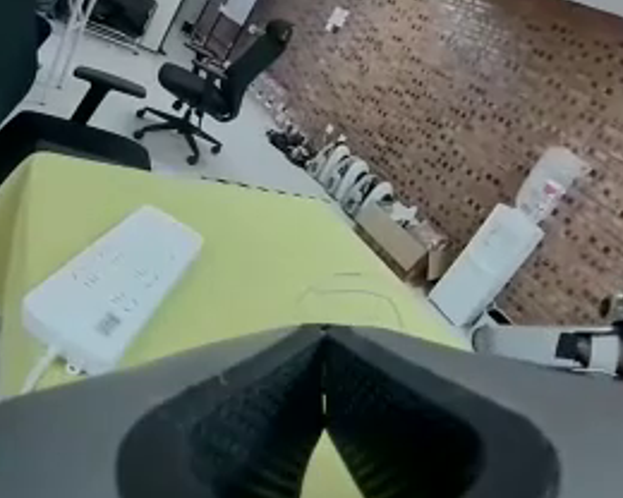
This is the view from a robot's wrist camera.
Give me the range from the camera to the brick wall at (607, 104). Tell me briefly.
1.87 metres, roughly.
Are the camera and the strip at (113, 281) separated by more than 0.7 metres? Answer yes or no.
no
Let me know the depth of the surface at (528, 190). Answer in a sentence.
The depth is 2.07 metres.
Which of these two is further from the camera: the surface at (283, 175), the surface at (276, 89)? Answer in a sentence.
The surface at (276, 89) is the farther one.
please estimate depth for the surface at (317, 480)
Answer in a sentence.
The camera is 0.32 metres from the surface at (317, 480).
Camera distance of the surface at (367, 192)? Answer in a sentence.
I'd estimate 2.96 metres.
